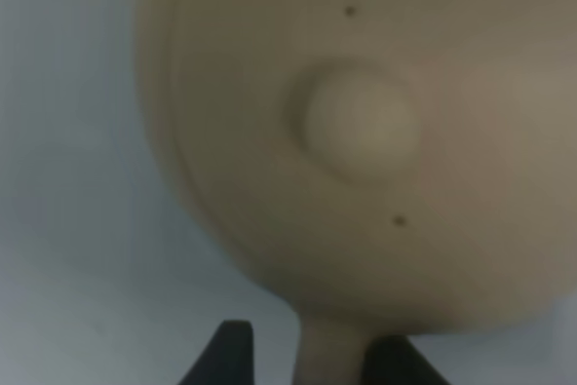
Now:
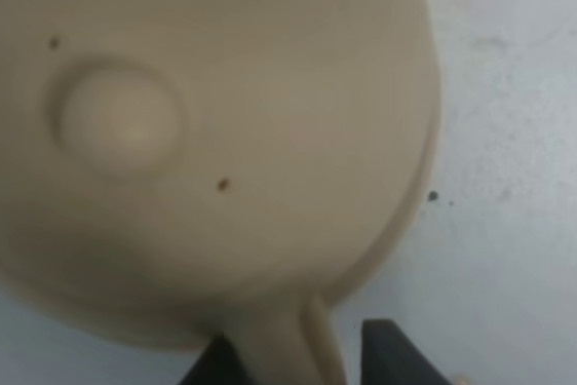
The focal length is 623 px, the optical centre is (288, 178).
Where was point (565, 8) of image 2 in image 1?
out of view
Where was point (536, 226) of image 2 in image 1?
out of view
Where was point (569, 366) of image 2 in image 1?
out of view
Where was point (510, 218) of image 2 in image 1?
out of view
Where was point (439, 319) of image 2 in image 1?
out of view
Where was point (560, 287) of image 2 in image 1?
out of view
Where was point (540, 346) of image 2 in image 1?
out of view
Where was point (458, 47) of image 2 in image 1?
out of view
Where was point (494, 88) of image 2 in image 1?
out of view
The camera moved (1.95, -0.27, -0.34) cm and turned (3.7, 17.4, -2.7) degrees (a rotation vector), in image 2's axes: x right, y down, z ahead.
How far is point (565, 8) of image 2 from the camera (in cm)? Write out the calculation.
Match in image 1: out of view, so can't triangulate
Estimated depth ≈ 14.1 cm
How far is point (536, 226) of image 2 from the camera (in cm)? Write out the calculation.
Match in image 1: out of view, so can't triangulate
Estimated depth ≈ 15.4 cm
